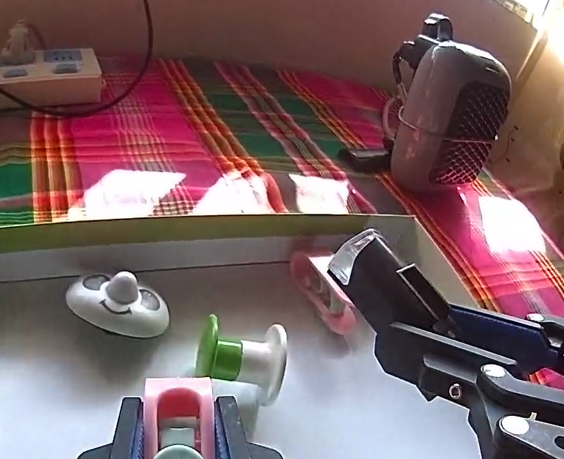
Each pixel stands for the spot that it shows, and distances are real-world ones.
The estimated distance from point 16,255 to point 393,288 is 157 millimeters.
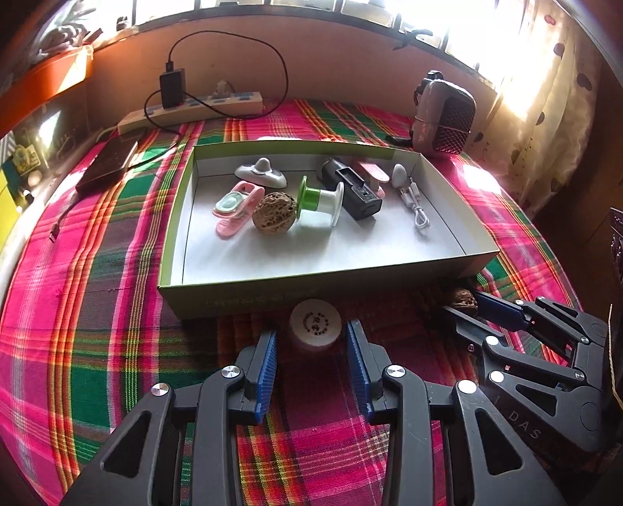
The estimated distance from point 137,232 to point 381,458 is 229 millimeters.
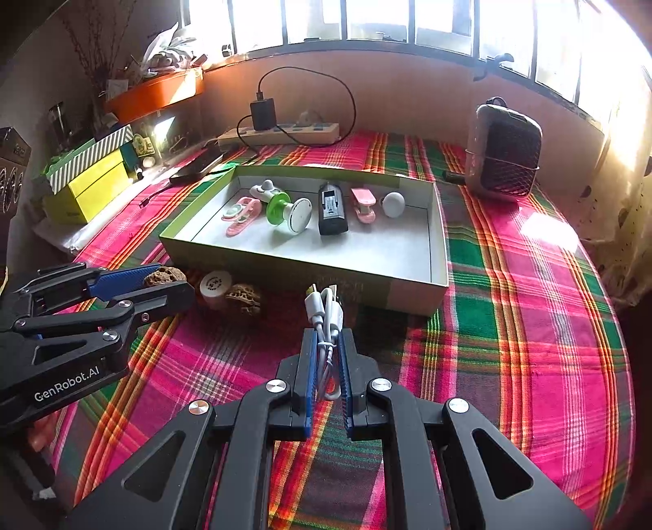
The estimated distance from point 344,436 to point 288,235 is 179 millimeters.
